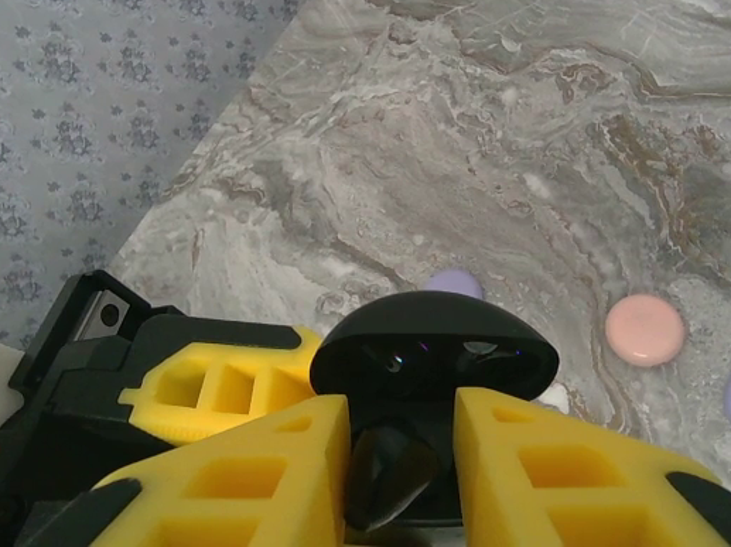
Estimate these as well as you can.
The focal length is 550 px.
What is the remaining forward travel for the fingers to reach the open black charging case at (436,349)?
approx. 1.1 cm
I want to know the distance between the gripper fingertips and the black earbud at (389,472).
approx. 1.1 cm
